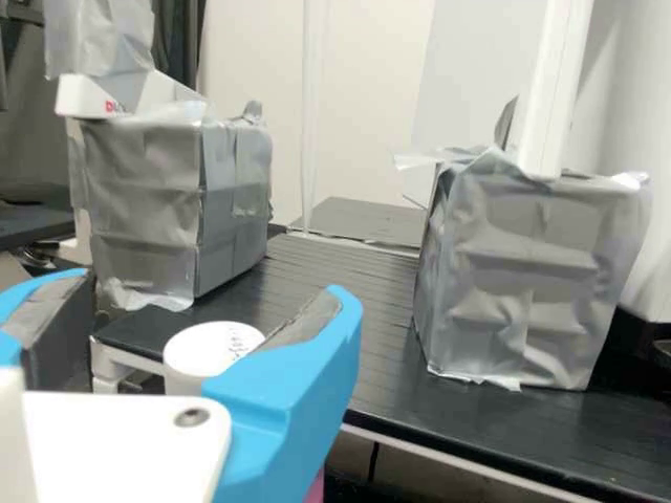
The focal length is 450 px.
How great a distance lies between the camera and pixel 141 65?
308 millimetres

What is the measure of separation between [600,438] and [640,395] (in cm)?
6.0

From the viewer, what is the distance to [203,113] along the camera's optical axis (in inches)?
10.94

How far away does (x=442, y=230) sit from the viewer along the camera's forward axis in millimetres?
234

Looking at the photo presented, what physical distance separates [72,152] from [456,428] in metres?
0.300

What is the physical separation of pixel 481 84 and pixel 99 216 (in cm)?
30.0

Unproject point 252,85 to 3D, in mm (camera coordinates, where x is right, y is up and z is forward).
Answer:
(-222, 421, 1163)

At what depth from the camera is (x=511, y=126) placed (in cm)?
26.5

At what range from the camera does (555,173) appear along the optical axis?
215 mm

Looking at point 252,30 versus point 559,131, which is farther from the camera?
point 252,30

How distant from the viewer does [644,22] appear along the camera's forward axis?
0.253m

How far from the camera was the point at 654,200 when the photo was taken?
244 millimetres

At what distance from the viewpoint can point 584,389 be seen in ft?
0.823

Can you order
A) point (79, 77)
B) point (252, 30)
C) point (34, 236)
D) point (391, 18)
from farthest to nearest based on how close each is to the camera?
point (252, 30) > point (391, 18) > point (34, 236) > point (79, 77)

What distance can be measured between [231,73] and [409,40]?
0.456 metres

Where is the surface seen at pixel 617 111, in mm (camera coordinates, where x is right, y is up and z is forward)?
(162, 82, 270)

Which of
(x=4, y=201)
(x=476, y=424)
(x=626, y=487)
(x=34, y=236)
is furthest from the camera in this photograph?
(x=4, y=201)

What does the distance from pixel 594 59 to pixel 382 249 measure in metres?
0.249

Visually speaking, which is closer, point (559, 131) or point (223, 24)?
point (559, 131)

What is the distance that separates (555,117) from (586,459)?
153 mm

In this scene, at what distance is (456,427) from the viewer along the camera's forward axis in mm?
211

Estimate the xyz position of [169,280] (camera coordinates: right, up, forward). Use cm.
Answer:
(-11.3, -1.9, 30.4)

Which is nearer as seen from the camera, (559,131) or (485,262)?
(559,131)
